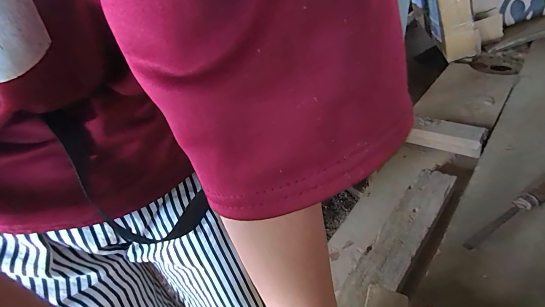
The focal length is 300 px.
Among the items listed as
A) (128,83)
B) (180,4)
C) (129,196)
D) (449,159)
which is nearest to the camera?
(180,4)

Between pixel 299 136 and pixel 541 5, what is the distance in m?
1.155

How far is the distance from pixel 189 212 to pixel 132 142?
12.6 centimetres

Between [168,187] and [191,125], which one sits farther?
[168,187]

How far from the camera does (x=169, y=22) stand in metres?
0.112

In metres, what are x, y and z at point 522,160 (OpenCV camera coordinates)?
(0.387, 0.011, 0.435)

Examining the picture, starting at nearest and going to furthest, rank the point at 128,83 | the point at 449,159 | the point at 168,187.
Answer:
the point at 128,83 → the point at 168,187 → the point at 449,159

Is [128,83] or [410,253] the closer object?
[128,83]

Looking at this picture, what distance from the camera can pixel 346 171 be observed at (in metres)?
0.131

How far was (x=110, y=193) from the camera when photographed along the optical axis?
307mm

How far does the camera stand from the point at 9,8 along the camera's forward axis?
0.131m

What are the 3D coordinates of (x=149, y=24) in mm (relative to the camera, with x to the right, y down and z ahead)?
(-46, -48, 114)

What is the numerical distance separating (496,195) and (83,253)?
53.6 cm

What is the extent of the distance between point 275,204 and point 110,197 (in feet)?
0.800

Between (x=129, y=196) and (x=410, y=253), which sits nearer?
(x=129, y=196)

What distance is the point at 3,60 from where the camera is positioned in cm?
14.7

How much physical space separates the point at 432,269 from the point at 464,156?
1.084 ft

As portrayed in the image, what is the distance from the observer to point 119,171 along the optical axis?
30.1cm

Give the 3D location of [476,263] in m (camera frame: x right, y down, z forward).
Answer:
(0.229, 0.123, 0.319)

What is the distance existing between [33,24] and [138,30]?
65 mm

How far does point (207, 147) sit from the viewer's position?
12.9cm

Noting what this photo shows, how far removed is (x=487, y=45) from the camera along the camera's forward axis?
0.838 m

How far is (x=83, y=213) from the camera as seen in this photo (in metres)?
0.308
